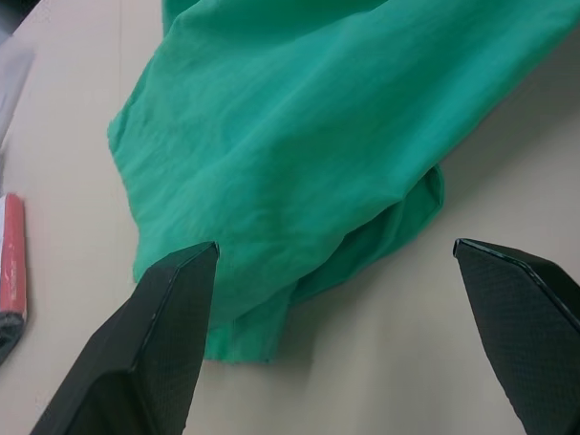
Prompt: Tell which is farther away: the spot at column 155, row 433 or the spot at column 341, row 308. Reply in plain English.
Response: The spot at column 341, row 308 lies farther out.

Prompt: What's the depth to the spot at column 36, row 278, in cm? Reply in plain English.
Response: Depth: 32.2 centimeters.

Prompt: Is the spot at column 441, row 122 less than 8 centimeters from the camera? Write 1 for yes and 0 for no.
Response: 0

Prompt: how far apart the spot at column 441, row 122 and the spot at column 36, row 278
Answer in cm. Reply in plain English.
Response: About 34.4 centimeters, straight-line.

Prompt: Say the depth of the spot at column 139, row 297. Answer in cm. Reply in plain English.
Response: Somewhere near 6.8 centimeters.

